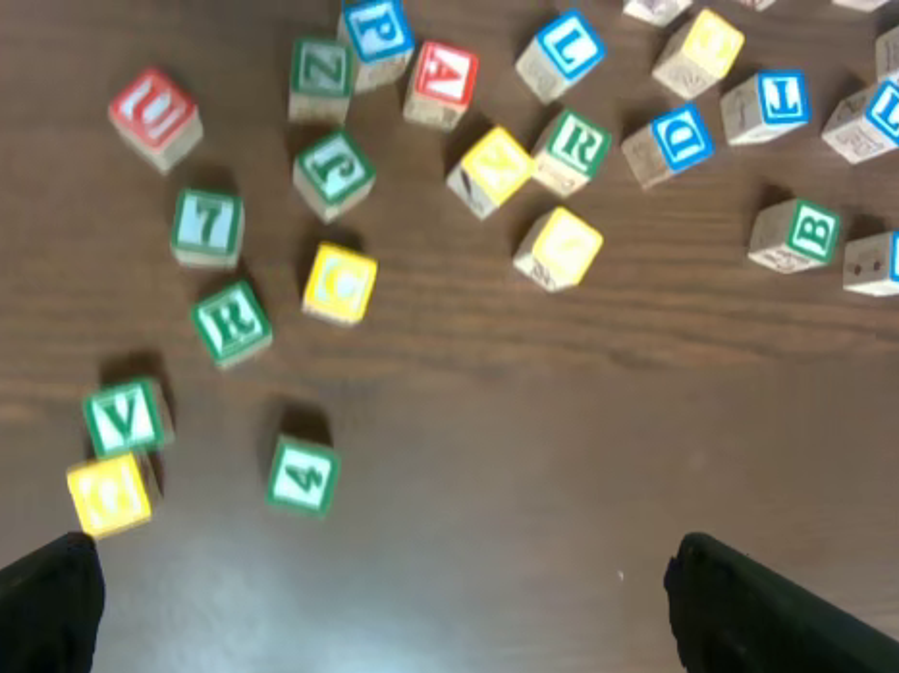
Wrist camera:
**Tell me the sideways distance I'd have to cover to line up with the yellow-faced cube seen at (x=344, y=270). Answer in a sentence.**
The lateral shift required before the jaws line up with the yellow-faced cube seen at (x=344, y=270) is 1.7 centimetres left.

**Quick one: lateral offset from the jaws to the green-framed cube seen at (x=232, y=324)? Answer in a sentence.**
The TCP must translate sideways to align with the green-framed cube seen at (x=232, y=324), by 6.9 centimetres left.

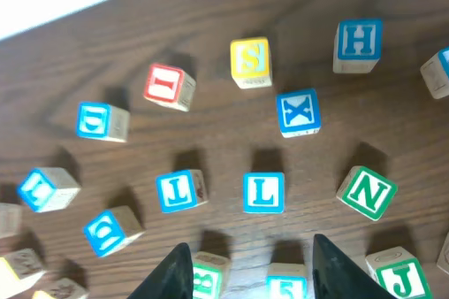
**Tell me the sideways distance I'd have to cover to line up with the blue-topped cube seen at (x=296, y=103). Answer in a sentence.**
The lateral shift required before the jaws line up with the blue-topped cube seen at (x=296, y=103) is 3.9 centimetres right.

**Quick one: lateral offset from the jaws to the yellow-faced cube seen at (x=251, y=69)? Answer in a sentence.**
The TCP must translate sideways to align with the yellow-faced cube seen at (x=251, y=69), by 0.5 centimetres right.

